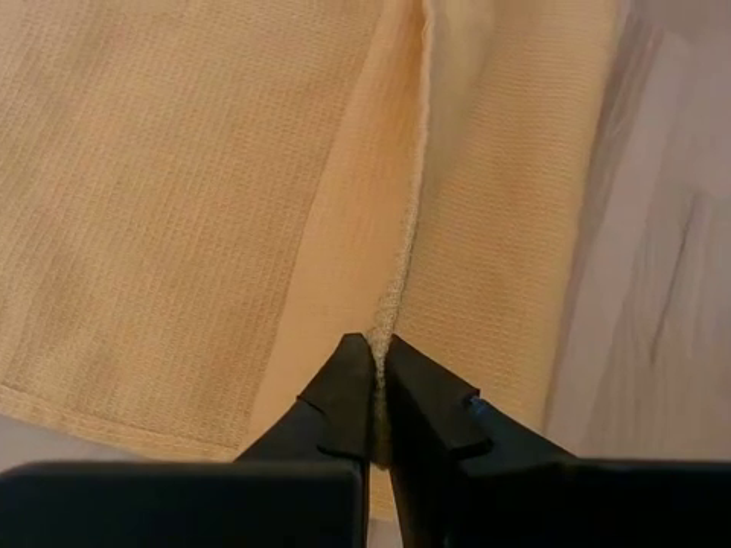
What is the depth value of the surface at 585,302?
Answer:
11.7 inches
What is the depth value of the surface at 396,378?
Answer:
3.4 inches
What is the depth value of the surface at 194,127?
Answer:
9.8 inches
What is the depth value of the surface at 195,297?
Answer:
9.0 inches
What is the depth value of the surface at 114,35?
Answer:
9.6 inches
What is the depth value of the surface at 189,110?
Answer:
9.8 inches
